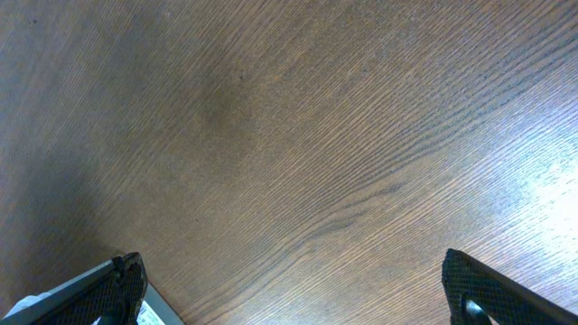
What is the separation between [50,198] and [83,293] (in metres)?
0.377

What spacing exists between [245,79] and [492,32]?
19.0cm

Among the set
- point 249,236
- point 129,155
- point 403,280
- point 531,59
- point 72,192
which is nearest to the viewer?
point 531,59

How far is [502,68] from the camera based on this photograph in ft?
0.674

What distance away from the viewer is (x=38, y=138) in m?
0.344

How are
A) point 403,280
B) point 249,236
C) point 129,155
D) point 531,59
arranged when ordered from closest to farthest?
point 531,59, point 403,280, point 249,236, point 129,155

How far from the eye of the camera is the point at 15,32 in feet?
1.063

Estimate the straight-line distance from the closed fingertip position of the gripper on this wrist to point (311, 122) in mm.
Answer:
171

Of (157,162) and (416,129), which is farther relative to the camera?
(157,162)

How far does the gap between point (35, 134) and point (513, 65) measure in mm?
479

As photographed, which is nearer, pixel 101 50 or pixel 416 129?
pixel 416 129

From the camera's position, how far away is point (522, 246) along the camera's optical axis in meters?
0.224

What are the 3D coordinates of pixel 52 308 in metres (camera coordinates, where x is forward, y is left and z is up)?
(0.062, 0.049, -0.031)

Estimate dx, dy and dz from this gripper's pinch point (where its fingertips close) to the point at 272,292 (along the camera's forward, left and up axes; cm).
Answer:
(19.8, 1.4, -9.6)

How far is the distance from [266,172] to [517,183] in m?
0.198

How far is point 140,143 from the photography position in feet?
0.994

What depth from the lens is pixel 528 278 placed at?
227 mm

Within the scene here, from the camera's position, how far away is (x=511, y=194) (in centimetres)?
21.9

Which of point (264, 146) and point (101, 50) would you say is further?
point (101, 50)

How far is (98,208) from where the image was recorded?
0.336m

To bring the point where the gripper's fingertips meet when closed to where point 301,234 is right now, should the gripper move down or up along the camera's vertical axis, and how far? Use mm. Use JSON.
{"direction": "down", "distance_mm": 33}

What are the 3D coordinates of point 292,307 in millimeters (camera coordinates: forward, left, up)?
(290, -6, -145)

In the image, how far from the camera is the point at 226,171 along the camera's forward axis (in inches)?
11.07

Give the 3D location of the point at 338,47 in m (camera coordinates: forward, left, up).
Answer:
(0.233, -0.041, 0.091)

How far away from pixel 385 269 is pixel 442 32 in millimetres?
197

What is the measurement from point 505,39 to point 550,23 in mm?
26

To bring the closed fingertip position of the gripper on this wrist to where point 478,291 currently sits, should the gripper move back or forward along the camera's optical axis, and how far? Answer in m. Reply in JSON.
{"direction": "back", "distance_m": 0.018}
